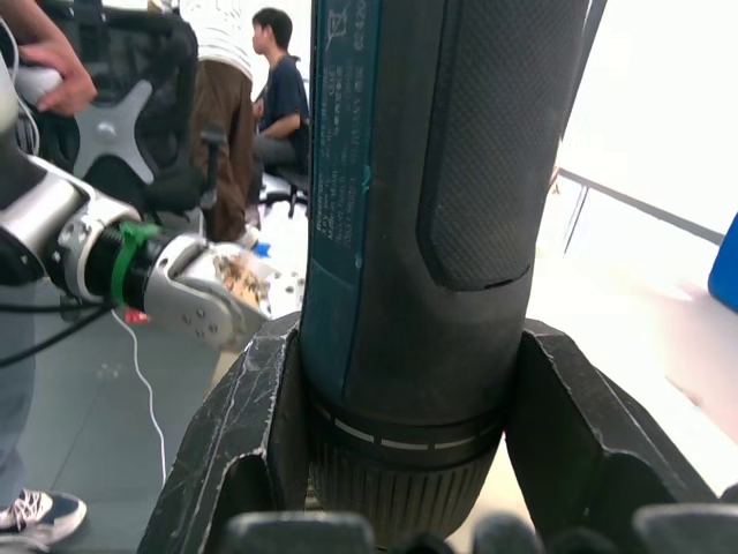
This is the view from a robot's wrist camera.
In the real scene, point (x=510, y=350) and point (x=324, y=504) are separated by 5.0 cm, point to point.
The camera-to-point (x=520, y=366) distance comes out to 8.1 cm.
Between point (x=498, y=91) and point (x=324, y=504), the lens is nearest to point (x=498, y=91).
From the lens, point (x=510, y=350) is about 7.3 cm away.
